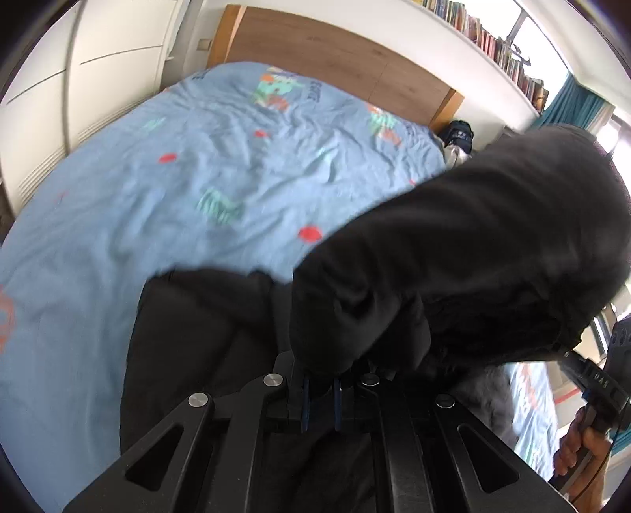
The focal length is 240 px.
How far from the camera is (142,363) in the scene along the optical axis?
14.9 centimetres

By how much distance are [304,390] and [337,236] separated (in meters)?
0.055

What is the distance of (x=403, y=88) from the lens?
110.5 centimetres

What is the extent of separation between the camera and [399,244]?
70mm

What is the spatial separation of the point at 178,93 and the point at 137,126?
341 mm

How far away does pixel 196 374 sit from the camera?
15.7 centimetres

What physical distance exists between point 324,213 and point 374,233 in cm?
40.5

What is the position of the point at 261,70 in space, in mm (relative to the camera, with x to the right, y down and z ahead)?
(-289, -971, 867)

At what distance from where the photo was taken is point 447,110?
1168 millimetres

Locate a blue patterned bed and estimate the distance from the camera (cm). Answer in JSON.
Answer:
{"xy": [197, 190], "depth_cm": 37.1}

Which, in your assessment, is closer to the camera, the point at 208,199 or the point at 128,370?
the point at 128,370

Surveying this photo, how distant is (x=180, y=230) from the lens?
0.310 meters

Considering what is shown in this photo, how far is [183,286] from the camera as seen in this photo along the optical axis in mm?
205

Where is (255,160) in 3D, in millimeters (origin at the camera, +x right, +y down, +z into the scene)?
(-146, -244, 495)

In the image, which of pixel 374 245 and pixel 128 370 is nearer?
pixel 374 245

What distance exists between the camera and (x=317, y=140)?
27.74 inches

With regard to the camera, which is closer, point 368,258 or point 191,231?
point 368,258

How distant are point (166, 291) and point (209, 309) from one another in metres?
0.048

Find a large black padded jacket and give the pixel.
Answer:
(473, 245)
